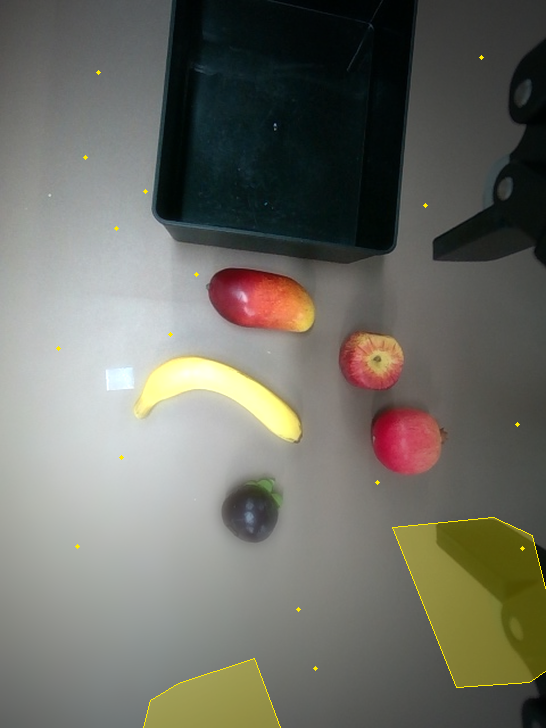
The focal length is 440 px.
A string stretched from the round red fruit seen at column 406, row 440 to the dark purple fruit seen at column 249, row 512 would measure 187 mm.
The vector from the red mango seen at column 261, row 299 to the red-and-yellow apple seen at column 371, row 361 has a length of 138 mm.
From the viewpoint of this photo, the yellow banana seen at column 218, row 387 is 478 mm away.
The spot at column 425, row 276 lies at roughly 556 mm from the camera.
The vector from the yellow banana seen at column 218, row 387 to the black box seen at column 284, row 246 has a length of 165 mm.
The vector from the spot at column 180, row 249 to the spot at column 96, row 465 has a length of 262 mm.
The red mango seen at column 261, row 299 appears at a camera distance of 464 mm.
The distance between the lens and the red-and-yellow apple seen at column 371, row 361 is 483 mm.
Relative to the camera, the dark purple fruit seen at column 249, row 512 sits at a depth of 467 mm.
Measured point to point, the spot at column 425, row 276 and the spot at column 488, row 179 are 156 mm apart.
